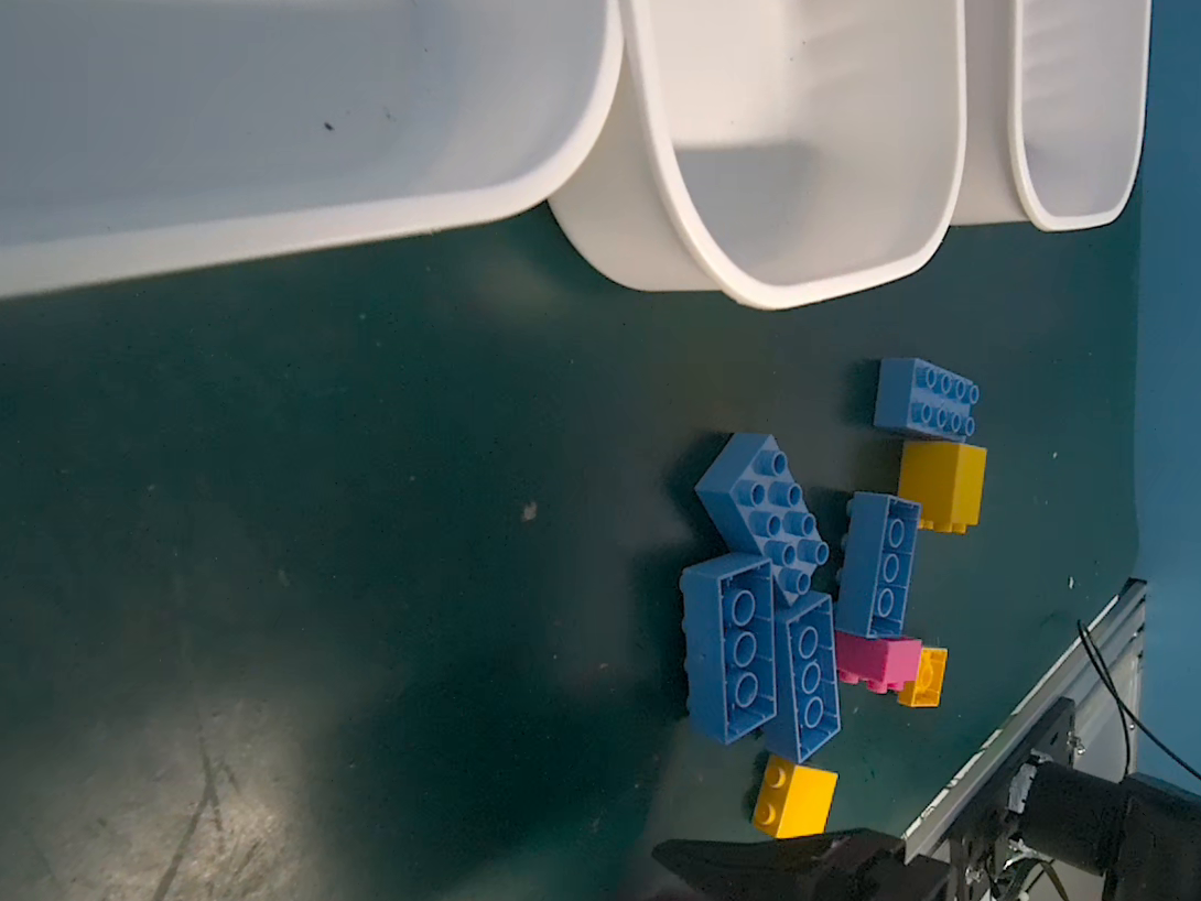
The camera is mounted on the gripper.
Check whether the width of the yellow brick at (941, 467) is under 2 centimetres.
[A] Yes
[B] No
B
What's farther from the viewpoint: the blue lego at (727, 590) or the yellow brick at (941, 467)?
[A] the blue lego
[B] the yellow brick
B
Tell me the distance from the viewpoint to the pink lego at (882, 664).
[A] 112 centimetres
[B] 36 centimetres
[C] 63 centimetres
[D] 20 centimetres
B
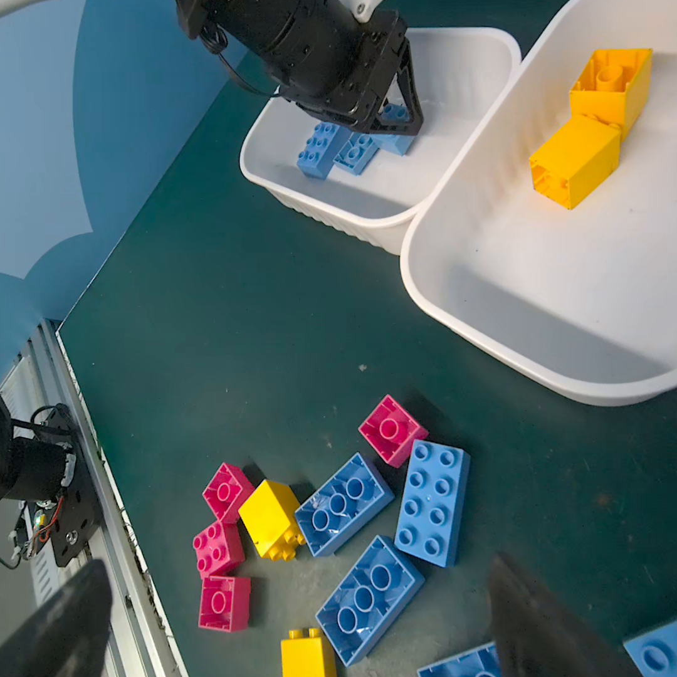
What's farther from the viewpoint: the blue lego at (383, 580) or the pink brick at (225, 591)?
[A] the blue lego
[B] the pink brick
B
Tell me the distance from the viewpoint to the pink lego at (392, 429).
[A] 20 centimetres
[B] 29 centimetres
B
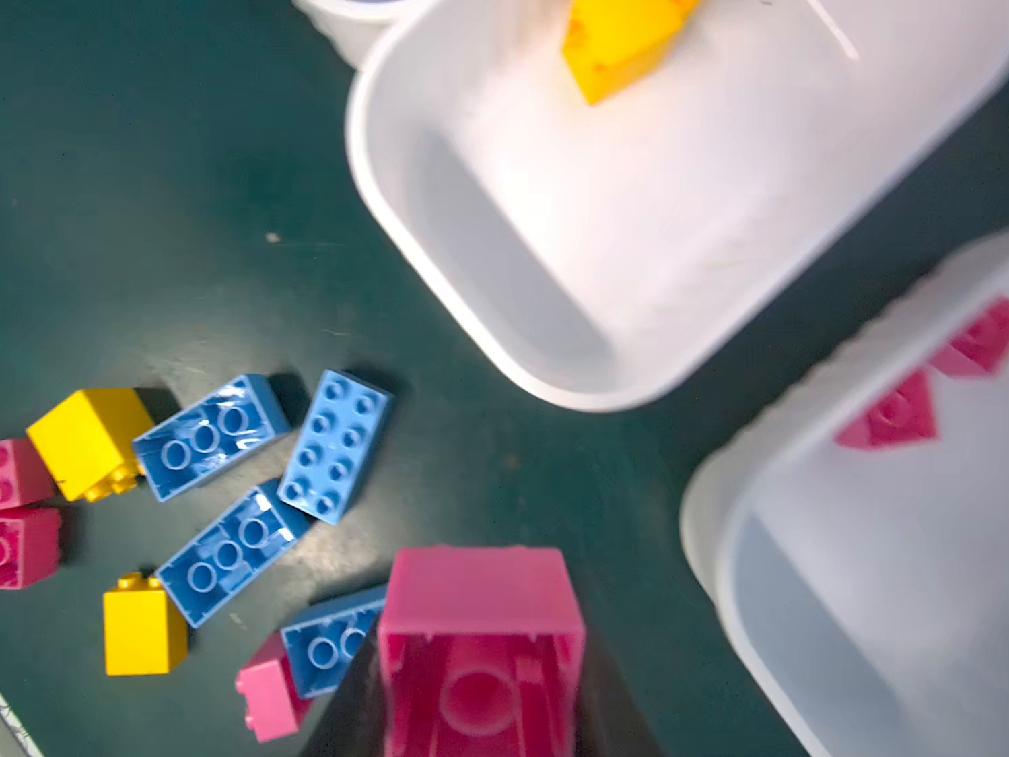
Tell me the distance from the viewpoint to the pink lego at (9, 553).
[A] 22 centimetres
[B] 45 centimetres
A
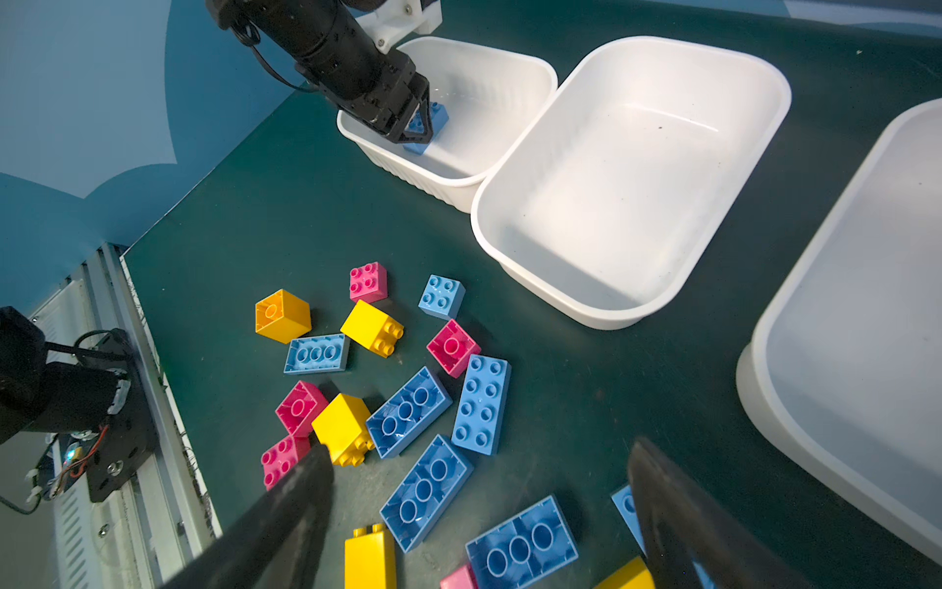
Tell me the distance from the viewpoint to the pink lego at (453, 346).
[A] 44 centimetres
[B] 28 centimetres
B
